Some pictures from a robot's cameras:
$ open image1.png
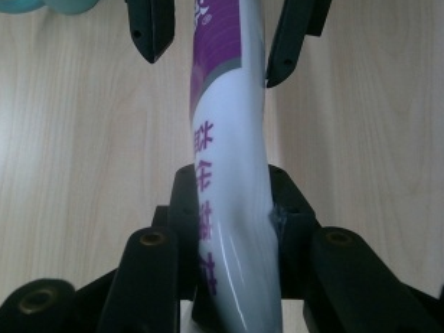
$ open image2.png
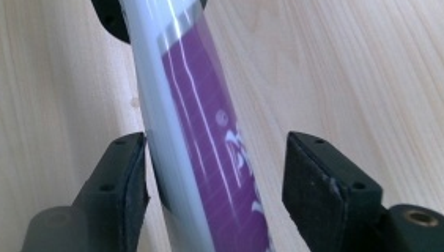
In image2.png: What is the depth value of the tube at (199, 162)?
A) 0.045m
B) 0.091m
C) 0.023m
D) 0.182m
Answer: B)
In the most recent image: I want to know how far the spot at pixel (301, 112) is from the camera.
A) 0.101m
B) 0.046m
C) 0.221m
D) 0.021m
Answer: C)
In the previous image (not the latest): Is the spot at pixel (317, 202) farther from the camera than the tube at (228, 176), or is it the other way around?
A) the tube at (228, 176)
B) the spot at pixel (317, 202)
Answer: B)
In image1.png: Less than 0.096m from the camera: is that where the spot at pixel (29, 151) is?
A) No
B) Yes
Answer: A)
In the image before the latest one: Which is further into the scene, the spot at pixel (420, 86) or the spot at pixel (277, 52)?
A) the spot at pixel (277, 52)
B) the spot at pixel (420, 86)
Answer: B)
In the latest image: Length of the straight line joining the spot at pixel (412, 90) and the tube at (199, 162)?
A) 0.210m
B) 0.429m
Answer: A)
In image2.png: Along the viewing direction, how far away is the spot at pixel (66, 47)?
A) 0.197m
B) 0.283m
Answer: A)
